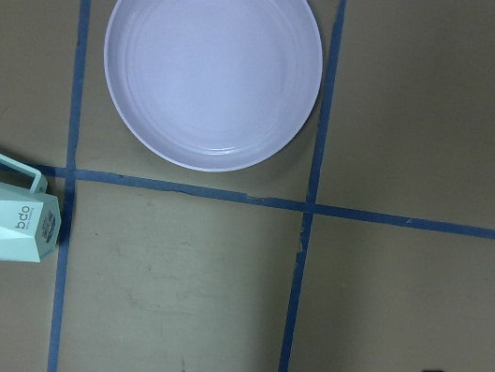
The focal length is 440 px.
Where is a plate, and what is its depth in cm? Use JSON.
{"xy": [214, 80], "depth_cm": 42.3}
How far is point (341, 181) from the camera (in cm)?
44.6
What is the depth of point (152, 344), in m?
0.470
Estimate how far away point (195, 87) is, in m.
0.423
